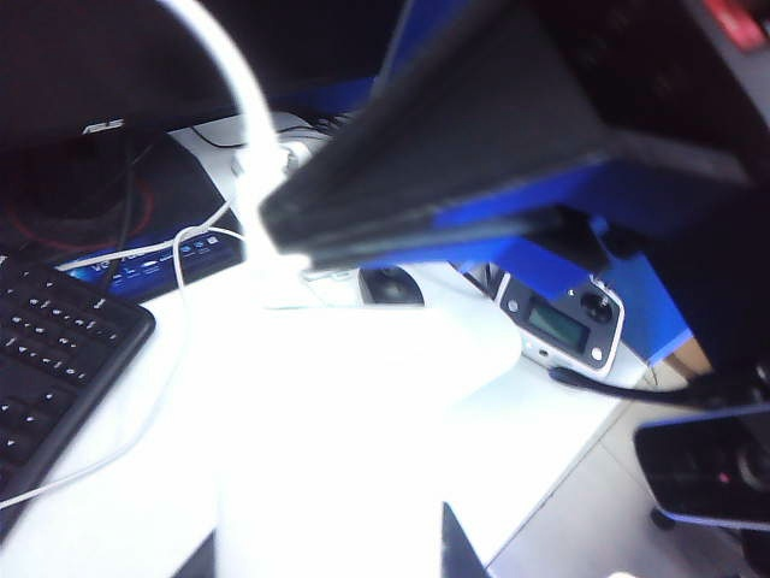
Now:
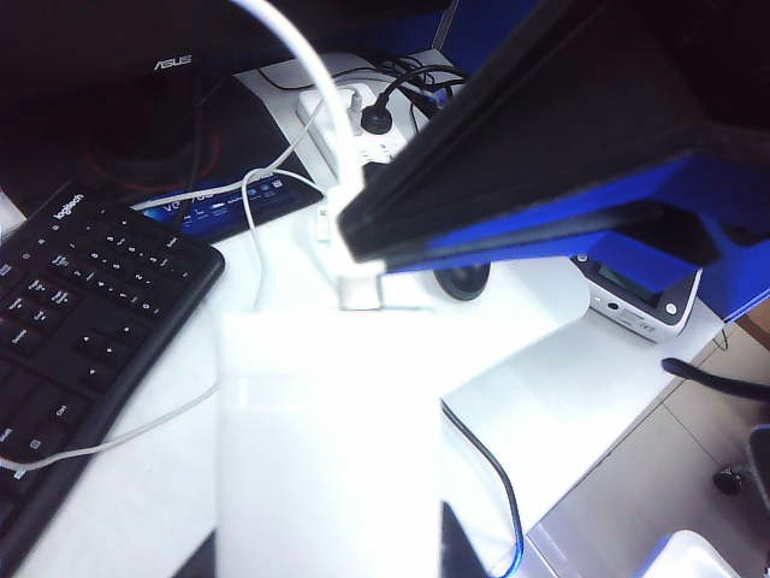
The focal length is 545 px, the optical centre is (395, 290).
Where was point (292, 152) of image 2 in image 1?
[228, 209]
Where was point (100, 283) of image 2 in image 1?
[21, 348]
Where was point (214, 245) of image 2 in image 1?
[144, 304]
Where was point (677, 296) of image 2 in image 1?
[602, 341]
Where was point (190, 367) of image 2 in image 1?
[117, 433]
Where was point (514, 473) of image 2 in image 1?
hidden
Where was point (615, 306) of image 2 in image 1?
[545, 353]
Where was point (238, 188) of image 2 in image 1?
[170, 246]
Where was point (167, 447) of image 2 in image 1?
[91, 520]
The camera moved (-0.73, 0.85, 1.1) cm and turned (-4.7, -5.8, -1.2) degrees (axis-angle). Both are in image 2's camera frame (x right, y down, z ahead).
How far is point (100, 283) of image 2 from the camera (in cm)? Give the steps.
Match in image 1: (21, 348)
Lens distortion: small
Without the rotation = (21, 348) rotated by (4.7, 5.8, 1.2) degrees = (98, 294)
Parallax in y = 294 - 283 = 11 px
Pixels from centre = 294 - 290 = 4 px
Depth = (focal length · move down - pixels from centre · move ahead) / parallax = (545 · 0.85 - 4 · 1.1) / 11 = (463.25 - 4.4) / 11 = 458.85 / 11 = 41.7 cm
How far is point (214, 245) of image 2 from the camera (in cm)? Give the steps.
Match in image 1: (144, 304)
Lens distortion: small
Without the rotation = (144, 304) rotated by (4.7, 5.8, 1.2) degrees = (208, 255)
Parallax in y = 255 - 245 = 10 px
Pixels from centre = 255 - 290 = -35 px
Depth = (focal length · move down - pixels from centre · move ahead) / parallax = (545 · 0.85 - (-35) · 1.1) / 10 = (463.25 - (-38.5)) / 10 = 501.75 / 10 = 50.2 cm
